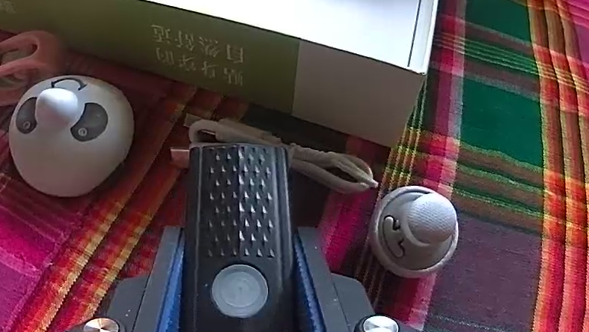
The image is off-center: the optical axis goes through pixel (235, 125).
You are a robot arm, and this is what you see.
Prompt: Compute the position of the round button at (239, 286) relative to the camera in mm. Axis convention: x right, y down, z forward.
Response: 1, 37, 103

